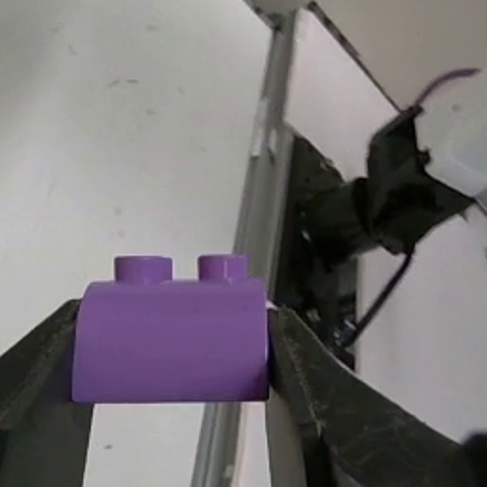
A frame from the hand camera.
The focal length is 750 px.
Operator: Turned upside down by a half turn, would the image show the purple studded brick located at (158,340) in its left half?
Robot: no
Operator: Is there more horizontal room between the purple studded brick located at (158,340) and the left edge of the photo than between it and the right edge?
Robot: no
